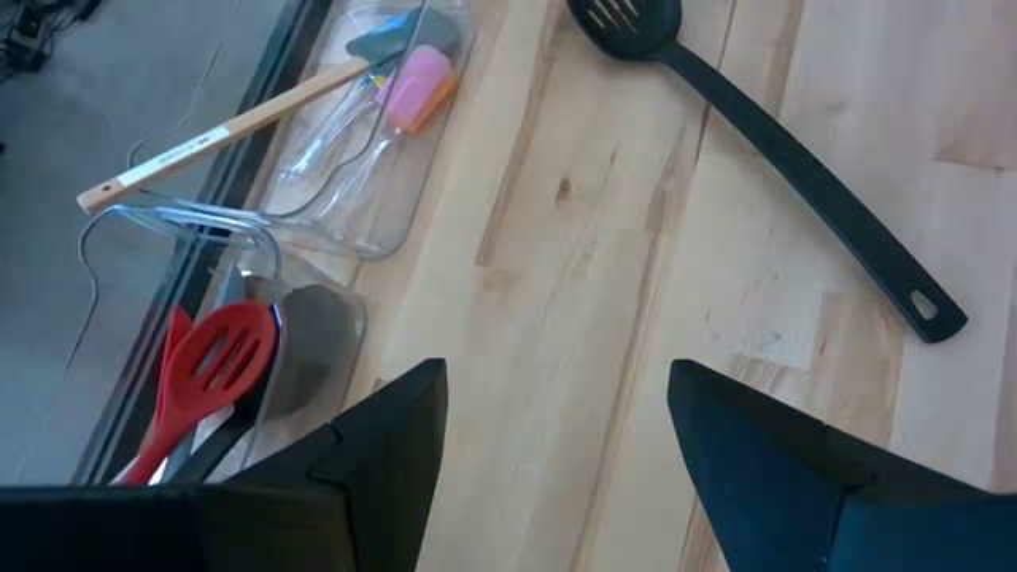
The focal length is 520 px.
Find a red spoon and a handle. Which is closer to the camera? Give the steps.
Red spoon: at (231, 340), depth ≈ 34.2 cm
Handle: at (933, 315), depth ≈ 27.4 cm
Comparison: 27.4 < 34.2
Answer: handle
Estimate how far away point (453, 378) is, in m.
0.346
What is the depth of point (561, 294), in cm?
34.1
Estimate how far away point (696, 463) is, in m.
0.093
